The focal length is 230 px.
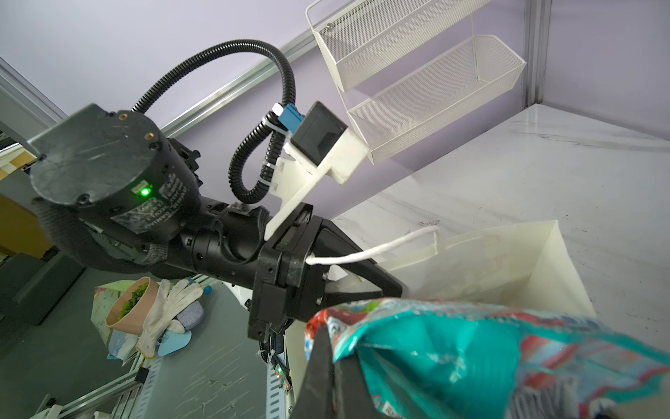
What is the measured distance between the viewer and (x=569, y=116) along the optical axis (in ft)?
1.793

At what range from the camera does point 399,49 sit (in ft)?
1.341

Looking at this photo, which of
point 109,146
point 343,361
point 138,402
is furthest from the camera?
point 138,402

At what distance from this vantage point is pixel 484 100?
48.1 cm

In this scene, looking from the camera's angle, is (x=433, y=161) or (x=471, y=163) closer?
(x=471, y=163)

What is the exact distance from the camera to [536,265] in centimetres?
19.9

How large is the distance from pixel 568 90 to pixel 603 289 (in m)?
0.484

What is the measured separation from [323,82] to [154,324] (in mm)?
738

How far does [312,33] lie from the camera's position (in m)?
0.470

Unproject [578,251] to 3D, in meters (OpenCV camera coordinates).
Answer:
(0.386, 0.072, 0.366)

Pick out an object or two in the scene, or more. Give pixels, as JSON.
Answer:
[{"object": "white cord handle", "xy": [381, 250]}, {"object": "teal snack packet", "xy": [453, 352]}]

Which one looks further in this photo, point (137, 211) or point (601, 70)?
point (601, 70)

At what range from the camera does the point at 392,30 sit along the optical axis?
1.217 ft

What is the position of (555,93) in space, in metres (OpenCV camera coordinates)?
(0.576, -0.261, 0.602)

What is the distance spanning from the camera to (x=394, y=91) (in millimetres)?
553

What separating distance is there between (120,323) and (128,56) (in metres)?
0.610

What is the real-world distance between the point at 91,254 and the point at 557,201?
62.0 centimetres

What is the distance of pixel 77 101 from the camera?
47.4 centimetres
